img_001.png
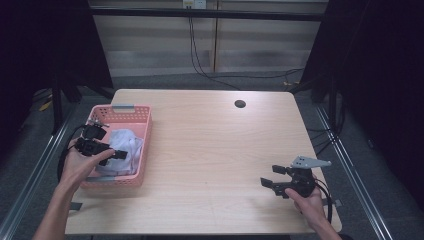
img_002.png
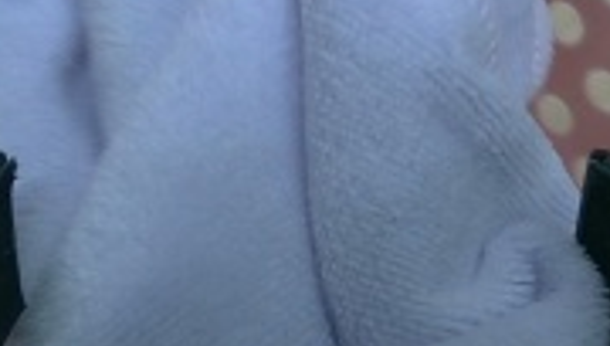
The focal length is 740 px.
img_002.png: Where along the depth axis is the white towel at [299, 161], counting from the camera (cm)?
11.2 centimetres.
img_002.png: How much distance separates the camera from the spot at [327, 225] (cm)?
10.5 centimetres.
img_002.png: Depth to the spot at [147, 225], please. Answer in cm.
9.7 centimetres.
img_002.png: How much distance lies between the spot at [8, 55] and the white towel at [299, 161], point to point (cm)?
6.6 centimetres.
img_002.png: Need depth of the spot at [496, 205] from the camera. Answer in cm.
10.7 centimetres.
